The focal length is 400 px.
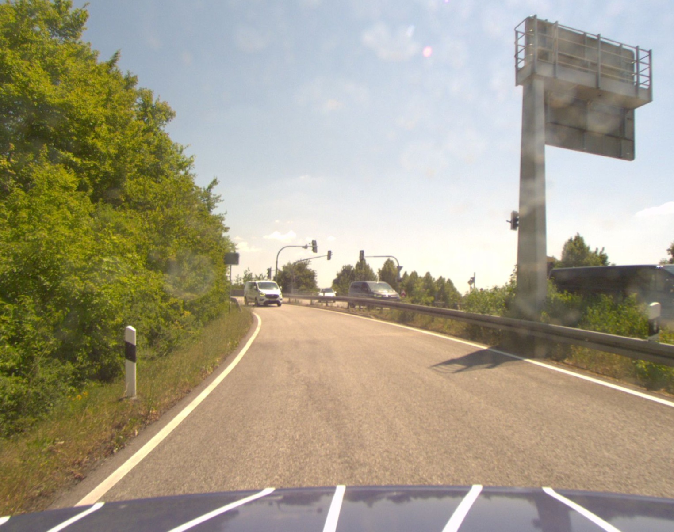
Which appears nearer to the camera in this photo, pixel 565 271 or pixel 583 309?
pixel 583 309

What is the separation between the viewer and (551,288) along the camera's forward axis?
10786 millimetres

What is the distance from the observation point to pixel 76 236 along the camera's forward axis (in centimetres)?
713

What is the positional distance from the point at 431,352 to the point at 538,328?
9.05ft

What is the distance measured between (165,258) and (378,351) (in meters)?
5.69

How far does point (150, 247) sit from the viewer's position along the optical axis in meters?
9.86

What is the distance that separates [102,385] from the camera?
7028 mm

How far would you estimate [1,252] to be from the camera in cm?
498

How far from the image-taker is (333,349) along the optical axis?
1013 cm

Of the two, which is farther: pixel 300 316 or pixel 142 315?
pixel 300 316

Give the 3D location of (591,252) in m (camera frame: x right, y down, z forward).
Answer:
(28.01, -1.47, 43.82)

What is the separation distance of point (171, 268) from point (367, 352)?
18.9ft

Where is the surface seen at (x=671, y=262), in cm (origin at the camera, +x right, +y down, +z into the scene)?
(3252, -28, 3866)

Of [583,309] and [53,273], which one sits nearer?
[53,273]

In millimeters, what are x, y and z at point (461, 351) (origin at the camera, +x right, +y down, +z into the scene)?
(2926, 2019, 9277)

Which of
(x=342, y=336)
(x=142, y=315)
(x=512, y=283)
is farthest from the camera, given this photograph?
(x=342, y=336)

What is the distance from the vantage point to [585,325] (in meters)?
8.00

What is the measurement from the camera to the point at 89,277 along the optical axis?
6324 millimetres

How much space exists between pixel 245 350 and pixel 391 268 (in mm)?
65063

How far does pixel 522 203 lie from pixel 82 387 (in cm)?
1054

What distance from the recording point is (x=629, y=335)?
285 inches

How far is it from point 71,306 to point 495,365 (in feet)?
24.0

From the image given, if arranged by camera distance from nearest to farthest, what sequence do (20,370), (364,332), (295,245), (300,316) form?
1. (20,370)
2. (364,332)
3. (300,316)
4. (295,245)
